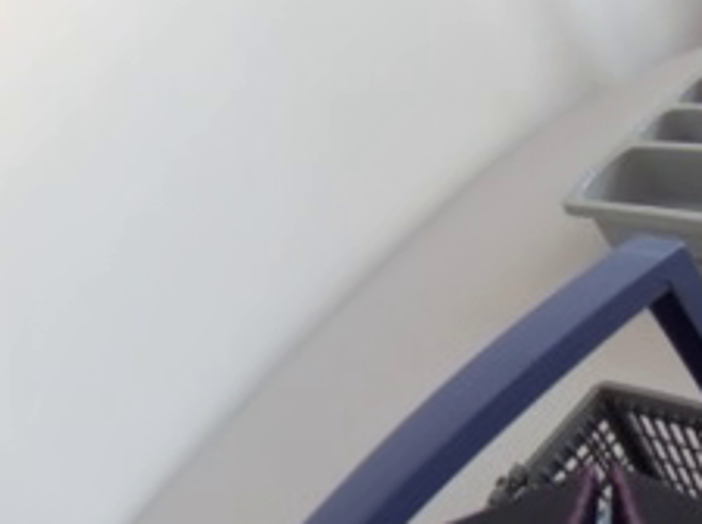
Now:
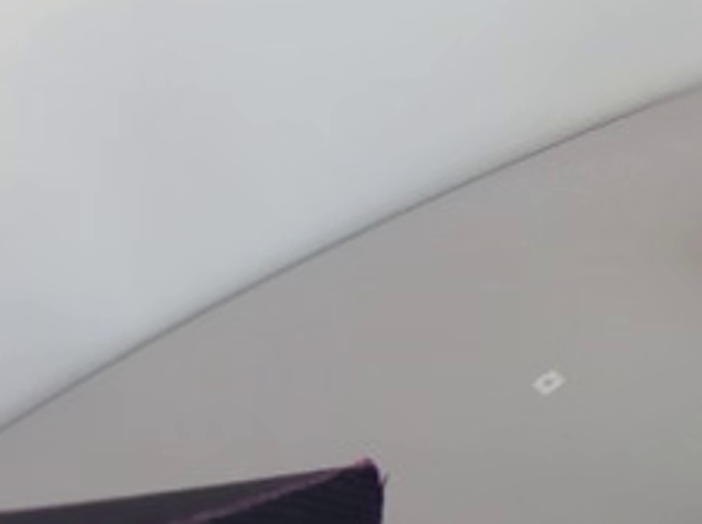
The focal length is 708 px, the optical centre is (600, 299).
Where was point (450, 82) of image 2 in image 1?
[244, 256]
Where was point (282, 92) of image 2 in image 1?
[98, 325]
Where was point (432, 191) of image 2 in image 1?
[275, 359]
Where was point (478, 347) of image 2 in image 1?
[311, 488]
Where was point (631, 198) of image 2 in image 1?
[436, 291]
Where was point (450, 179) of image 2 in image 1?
[287, 341]
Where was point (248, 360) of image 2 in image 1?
out of view
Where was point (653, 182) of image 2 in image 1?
[455, 267]
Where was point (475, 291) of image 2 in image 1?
[307, 437]
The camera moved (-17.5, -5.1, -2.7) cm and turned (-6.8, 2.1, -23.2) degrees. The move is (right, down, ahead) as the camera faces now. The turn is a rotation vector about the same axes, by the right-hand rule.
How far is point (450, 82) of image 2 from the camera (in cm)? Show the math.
Same point in image 1: (244, 256)
Lens distortion: too large to triangulate
Estimated depth: about 63.9 cm
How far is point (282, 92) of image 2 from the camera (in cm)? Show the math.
Same point in image 1: (98, 325)
Lens distortion: too large to triangulate
Estimated depth: about 53.5 cm
